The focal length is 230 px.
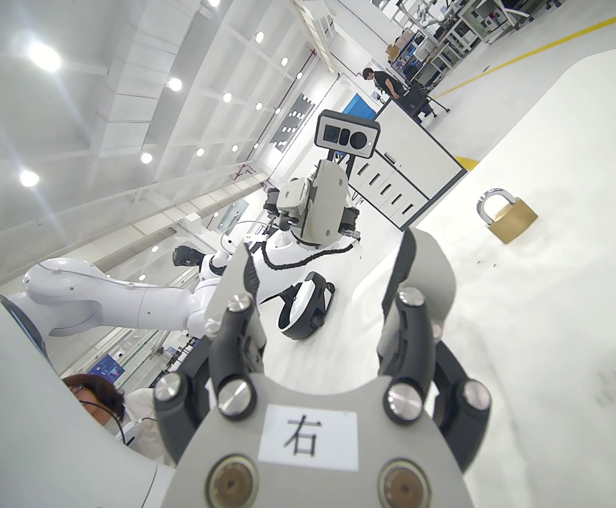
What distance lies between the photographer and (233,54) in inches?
148.75

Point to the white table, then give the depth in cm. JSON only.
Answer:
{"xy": [529, 326], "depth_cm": 18.4}

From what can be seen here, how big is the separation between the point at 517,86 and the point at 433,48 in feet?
11.134

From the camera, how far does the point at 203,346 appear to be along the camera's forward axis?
8.0 cm

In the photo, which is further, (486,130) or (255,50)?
(255,50)

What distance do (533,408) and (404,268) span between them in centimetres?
16.5

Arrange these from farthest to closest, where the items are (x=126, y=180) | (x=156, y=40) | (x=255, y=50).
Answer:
(x=255, y=50)
(x=126, y=180)
(x=156, y=40)

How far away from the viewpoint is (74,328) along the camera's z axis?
0.410m

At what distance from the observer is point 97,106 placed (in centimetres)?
264.5

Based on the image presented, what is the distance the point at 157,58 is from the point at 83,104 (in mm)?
1101

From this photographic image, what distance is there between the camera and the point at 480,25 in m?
3.605

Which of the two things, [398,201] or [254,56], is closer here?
[398,201]

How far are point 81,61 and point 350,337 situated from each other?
3.821 meters

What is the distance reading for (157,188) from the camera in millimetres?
4270

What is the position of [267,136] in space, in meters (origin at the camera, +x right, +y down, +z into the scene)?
(-1.101, -2.789, 5.866)

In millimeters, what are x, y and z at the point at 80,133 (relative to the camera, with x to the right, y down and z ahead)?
(-2945, -1420, 2650)

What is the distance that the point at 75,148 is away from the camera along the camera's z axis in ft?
8.879

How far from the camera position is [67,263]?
399 mm

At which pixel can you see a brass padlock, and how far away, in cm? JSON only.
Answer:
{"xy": [510, 219], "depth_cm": 24.4}
